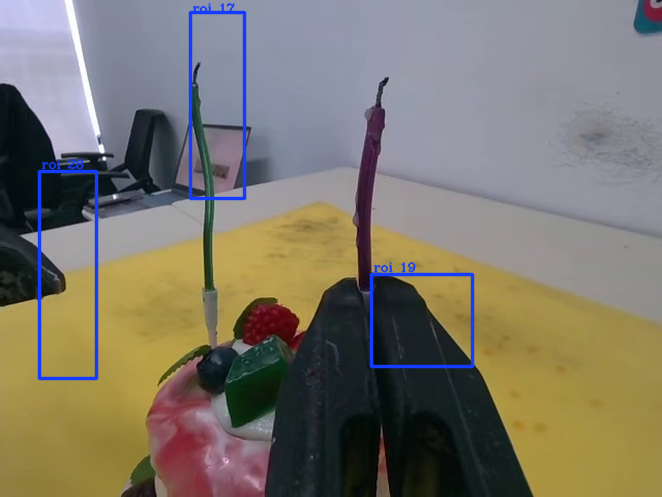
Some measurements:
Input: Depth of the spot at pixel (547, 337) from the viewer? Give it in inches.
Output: around 11.1 inches
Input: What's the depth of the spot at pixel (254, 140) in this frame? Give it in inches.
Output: around 46.2 inches
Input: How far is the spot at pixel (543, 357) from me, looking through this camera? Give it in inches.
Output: around 10.2 inches
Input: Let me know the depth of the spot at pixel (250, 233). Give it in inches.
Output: around 19.1 inches
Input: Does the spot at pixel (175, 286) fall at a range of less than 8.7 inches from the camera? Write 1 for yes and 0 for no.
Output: 0
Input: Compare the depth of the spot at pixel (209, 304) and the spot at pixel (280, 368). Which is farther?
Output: the spot at pixel (209, 304)
